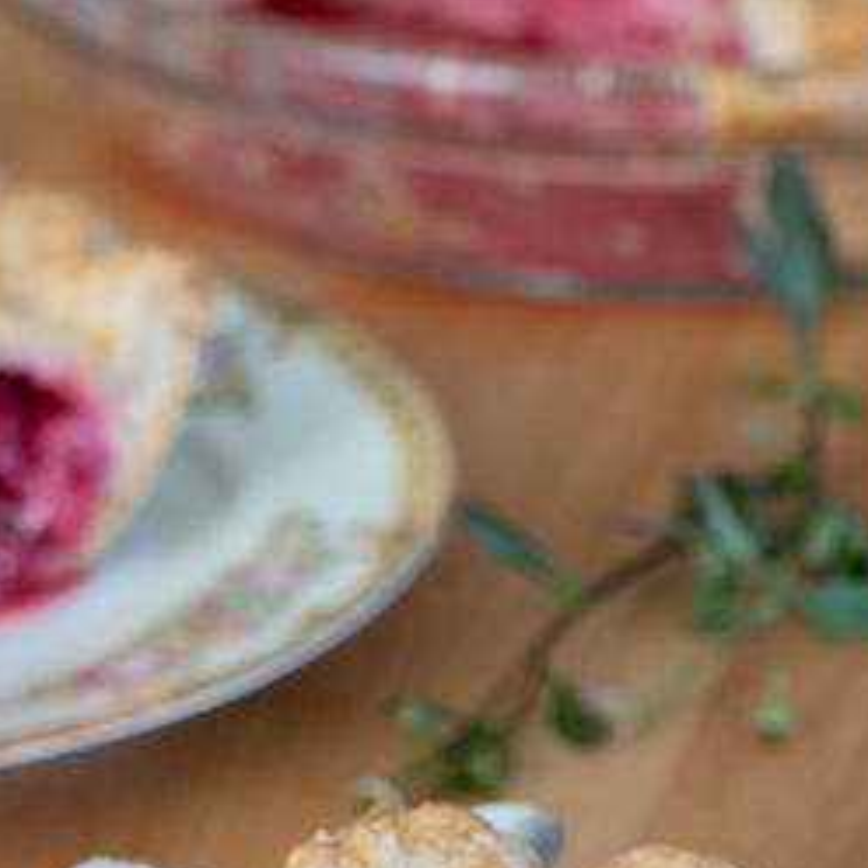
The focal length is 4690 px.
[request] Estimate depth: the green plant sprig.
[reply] 67.1 cm
